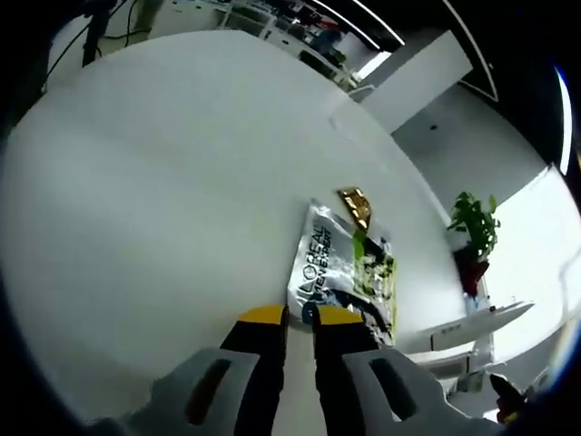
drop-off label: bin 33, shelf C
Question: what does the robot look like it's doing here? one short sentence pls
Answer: It seems to be picking up a packet from a white table.

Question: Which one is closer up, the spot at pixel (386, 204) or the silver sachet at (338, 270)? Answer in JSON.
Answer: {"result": "silver sachet at (338, 270)"}

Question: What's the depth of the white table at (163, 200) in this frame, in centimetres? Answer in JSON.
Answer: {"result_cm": 10.7}

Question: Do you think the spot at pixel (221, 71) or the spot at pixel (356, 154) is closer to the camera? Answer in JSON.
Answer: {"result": "spot at pixel (221, 71)"}

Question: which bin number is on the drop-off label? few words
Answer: bin 33

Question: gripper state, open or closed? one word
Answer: Open

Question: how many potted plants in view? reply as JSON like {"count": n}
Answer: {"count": 1}

